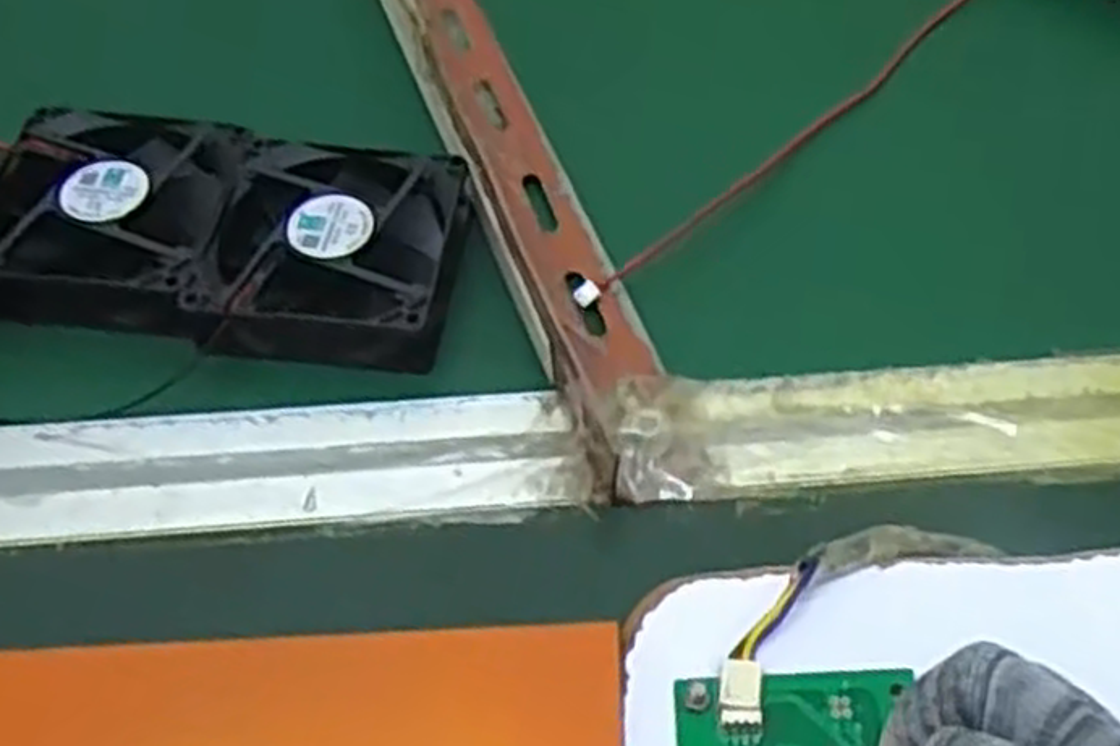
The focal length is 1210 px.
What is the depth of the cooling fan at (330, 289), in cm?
42.3
